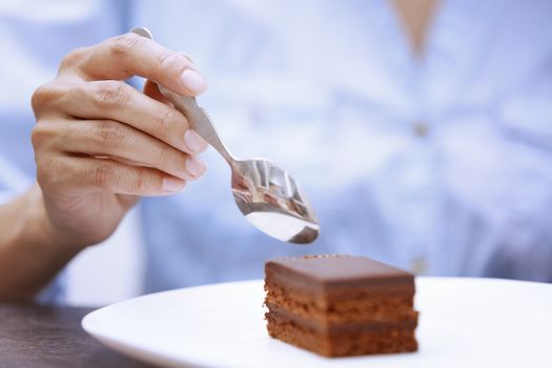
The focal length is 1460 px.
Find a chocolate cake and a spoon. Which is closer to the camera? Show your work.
Chocolate cake: pixel (341, 305), depth ≈ 63.3 cm
Spoon: pixel (254, 181), depth ≈ 70.9 cm
Depths: 63.3 < 70.9
Answer: chocolate cake
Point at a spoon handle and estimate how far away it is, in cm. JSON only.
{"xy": [192, 113], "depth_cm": 69.9}
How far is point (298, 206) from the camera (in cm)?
70.1
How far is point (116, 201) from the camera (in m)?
0.827
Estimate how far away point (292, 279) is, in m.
0.659
